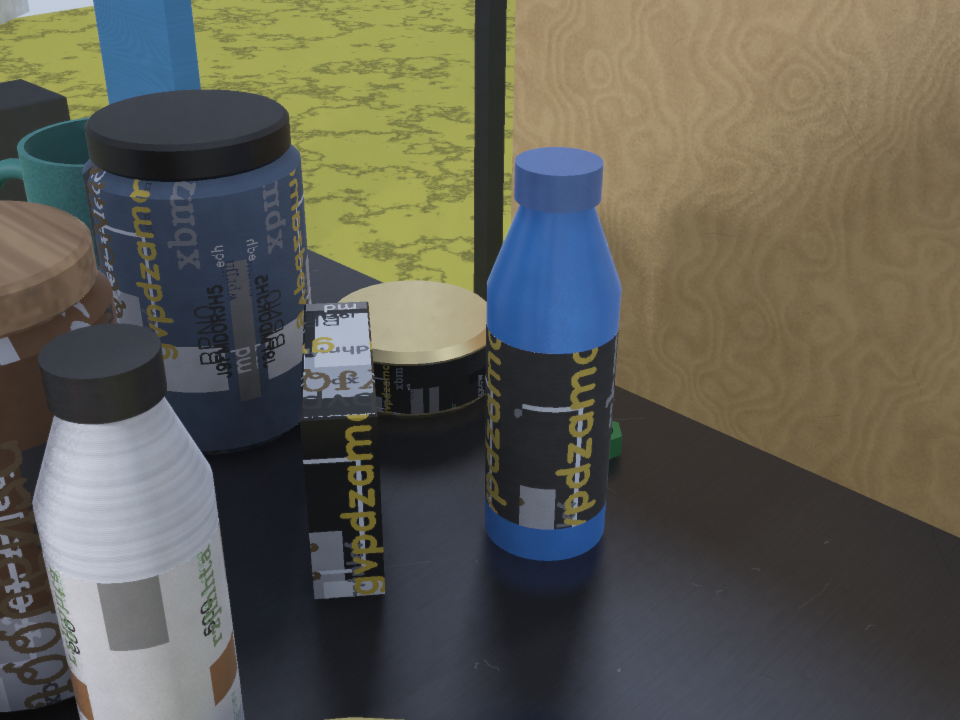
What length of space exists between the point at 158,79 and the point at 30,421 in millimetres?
1857

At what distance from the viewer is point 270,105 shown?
0.474m

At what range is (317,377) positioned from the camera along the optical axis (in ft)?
1.310

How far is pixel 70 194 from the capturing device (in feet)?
1.683

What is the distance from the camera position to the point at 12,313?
0.998ft

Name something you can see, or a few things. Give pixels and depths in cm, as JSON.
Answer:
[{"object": "bottle", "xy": [132, 536], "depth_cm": 28.8}, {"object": "box", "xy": [341, 451], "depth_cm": 38.2}]

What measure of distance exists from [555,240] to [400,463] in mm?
153

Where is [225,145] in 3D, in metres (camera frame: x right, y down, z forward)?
(-0.098, -0.082, 0.433)

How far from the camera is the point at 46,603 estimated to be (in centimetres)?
34.3

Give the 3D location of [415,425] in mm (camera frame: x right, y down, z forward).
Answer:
(-30, 30, 518)

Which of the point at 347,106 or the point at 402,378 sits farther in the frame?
the point at 347,106

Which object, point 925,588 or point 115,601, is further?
point 925,588

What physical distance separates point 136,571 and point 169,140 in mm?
199

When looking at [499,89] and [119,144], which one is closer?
[119,144]

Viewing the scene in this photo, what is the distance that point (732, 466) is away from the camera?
490 mm

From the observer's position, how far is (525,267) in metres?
0.383

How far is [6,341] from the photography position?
12.09 inches

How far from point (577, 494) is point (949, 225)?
0.335m
